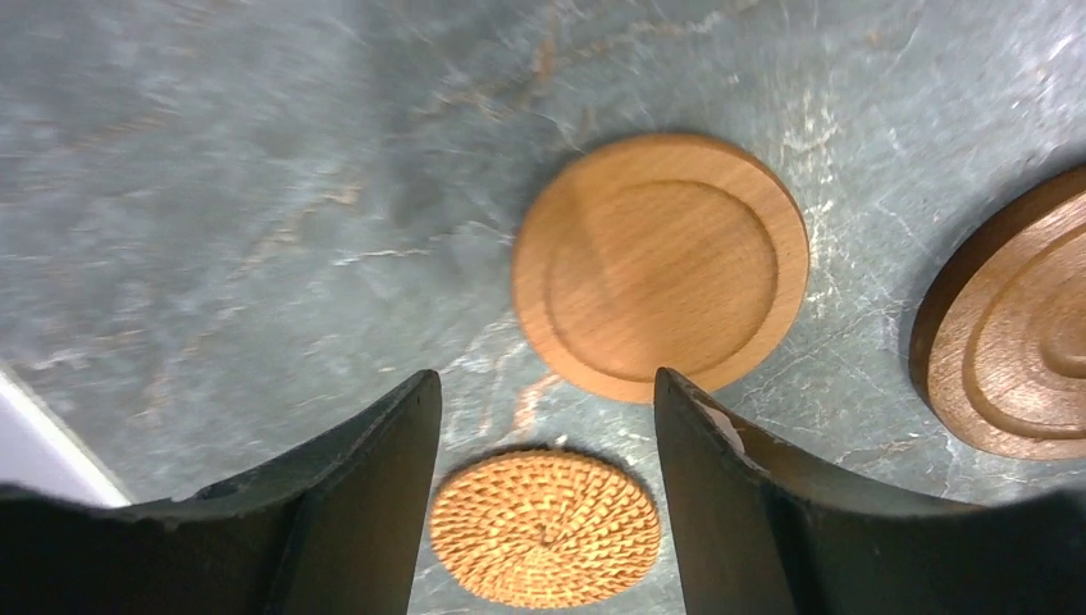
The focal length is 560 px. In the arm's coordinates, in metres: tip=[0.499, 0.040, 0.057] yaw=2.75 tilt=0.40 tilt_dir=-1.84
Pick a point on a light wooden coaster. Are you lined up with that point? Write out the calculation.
Light wooden coaster: pixel (661, 263)
Going straight down, the gripper lands at: (549, 326)
Gap right in the picture ~ 0.033 m
Gap up in the picture ~ 0.021 m
Picture right, in the arm's axes = (cos(yaw), sin(yaw)) = (cos(2.75), sin(2.75)) = (-0.924, 0.382)
Picture up, in the arm's axes = (-sin(yaw), cos(yaw)) = (-0.382, -0.924)
Move = gap right * picture right + gap up * picture up = 0.033 * (-0.924, 0.382) + 0.021 * (-0.382, -0.924) = (-0.039, -0.007) m
Target = tip + move = (0.499, 0.040) + (-0.039, -0.007) = (0.460, 0.033) m
Length of the move = sqrt((-0.039)**2 + (-0.007)**2) = 0.040 m
Lined up (within 0.02 m)? 0.040 >= 0.02, so no
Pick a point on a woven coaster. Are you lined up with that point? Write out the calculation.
Woven coaster: pixel (544, 525)
Going straight down, the gripper lands at: (549, 326)
Gap right in the picture ~ -0.003 m
Gap up in the picture ~ -0.098 m
Picture right, in the arm's axes = (cos(yaw), sin(yaw)) = (cos(2.75), sin(2.75)) = (-0.924, 0.382)
Picture up, in the arm's axes = (-sin(yaw), cos(yaw)) = (-0.382, -0.924)
Move = gap right * picture right + gap up * picture up = -0.003 * (-0.924, 0.382) + (-0.098) * (-0.382, -0.924) = (0.040, 0.089) m
Target = tip + move = (0.499, 0.040) + (0.040, 0.089) = (0.539, 0.129) m
Length of the move = sqrt(0.040**2 + 0.089**2) = 0.098 m
Lined up (within 0.02 m)? 0.098 >= 0.02, so no
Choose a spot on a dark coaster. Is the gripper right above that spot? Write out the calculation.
Dark coaster: pixel (1012, 333)
Going straight down, the gripper lands at: (549, 326)
Gap right in the picture ~ 0.145 m
Gap up in the picture ~ -0.002 m
Picture right, in the arm's axes = (cos(yaw), sin(yaw)) = (cos(2.75), sin(2.75)) = (-0.924, 0.382)
Picture up, in the arm's axes = (-sin(yaw), cos(yaw)) = (-0.382, -0.924)
Move = gap right * picture right + gap up * picture up = 0.145 * (-0.924, 0.382) + (-0.002) * (-0.382, -0.924) = (-0.133, 0.057) m
Target = tip + move = (0.499, 0.040) + (-0.133, 0.057) = (0.366, 0.097) m
Length of the move = sqrt((-0.133)**2 + 0.057**2) = 0.145 m
Lined up (within 0.02 m)? 0.145 >= 0.02, so no
